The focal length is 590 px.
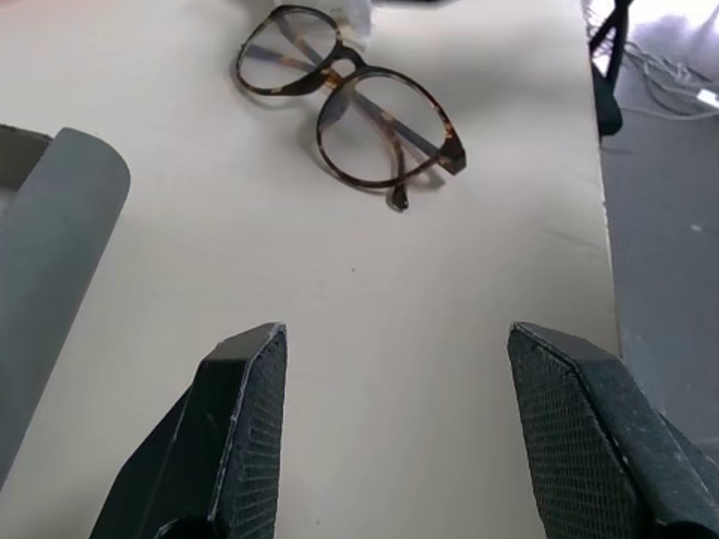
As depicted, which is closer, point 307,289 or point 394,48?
point 307,289

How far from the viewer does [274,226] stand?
0.679 ft

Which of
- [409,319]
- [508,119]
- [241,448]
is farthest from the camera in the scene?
[508,119]

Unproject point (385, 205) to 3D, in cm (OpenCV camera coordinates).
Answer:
(1.0, -2.4, 22.6)

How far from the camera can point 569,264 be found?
8.72 inches

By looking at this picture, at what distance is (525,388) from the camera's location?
9.8 cm

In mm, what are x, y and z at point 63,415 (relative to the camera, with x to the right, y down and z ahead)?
(-73, 36, 141)

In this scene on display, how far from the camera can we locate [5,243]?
14.1cm

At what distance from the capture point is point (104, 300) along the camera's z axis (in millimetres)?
168

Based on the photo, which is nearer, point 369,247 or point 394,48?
point 369,247

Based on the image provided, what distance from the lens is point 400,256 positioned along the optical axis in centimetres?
20.9

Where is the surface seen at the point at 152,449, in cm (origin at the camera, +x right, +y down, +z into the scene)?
(-2.4, 2.1, 6.7)

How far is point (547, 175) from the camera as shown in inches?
10.06

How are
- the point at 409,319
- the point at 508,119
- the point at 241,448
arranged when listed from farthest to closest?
1. the point at 508,119
2. the point at 409,319
3. the point at 241,448

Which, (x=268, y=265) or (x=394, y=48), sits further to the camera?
(x=394, y=48)

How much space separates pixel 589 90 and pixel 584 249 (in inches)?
4.89

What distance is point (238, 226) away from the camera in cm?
20.4

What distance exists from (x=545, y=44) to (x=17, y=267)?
0.306 meters

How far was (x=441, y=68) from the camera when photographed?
301 mm

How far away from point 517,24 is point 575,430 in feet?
1.104

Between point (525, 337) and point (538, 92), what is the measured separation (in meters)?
0.235

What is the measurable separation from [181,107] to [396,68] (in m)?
0.108

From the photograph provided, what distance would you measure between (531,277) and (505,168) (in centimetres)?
6.1
